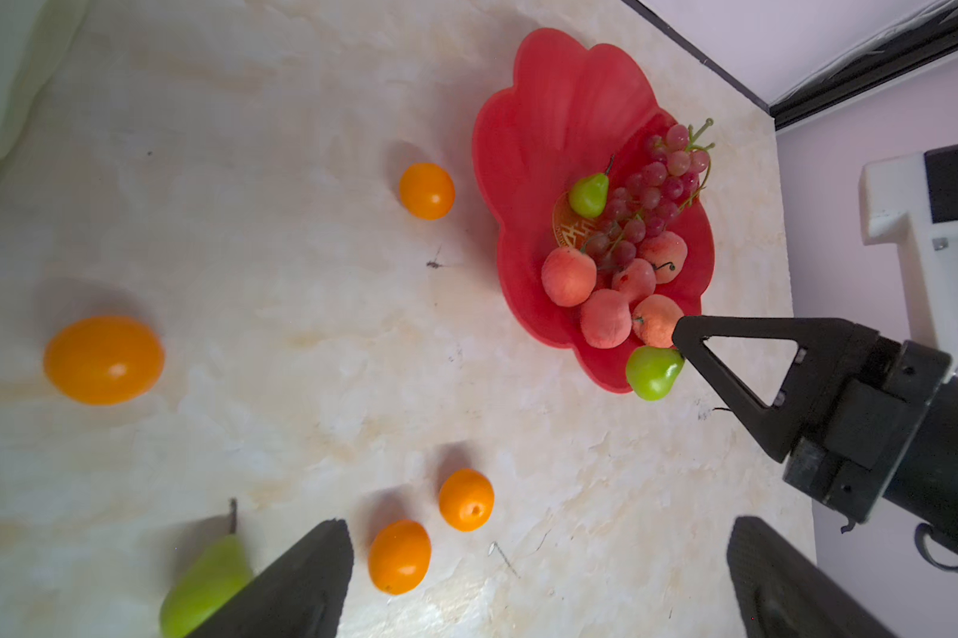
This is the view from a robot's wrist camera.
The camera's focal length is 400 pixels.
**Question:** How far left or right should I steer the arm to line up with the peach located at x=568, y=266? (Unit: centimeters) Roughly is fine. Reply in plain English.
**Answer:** The TCP must translate sideways to align with the peach located at x=568, y=266, by 3 centimeters to the right.

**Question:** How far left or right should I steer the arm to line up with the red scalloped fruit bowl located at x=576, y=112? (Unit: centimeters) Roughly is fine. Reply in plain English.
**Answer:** The TCP must translate sideways to align with the red scalloped fruit bowl located at x=576, y=112, by 4 centimeters to the right.

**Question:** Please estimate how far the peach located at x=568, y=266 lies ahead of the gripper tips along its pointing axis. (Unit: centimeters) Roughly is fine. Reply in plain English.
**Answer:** The peach located at x=568, y=266 lies ahead of the gripper tips, along the gripper axis, by 21 centimeters.

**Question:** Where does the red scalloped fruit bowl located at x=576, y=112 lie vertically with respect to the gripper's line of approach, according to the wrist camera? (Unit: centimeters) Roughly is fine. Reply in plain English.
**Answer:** Seen from the wrist camera, the red scalloped fruit bowl located at x=576, y=112 sits off the gripper axis vertically, at 8 centimeters up.

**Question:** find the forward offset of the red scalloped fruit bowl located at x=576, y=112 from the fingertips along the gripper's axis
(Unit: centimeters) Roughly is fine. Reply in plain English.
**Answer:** In the pointing direction, the distance still to close between the jaws and the red scalloped fruit bowl located at x=576, y=112 is 31 centimeters.

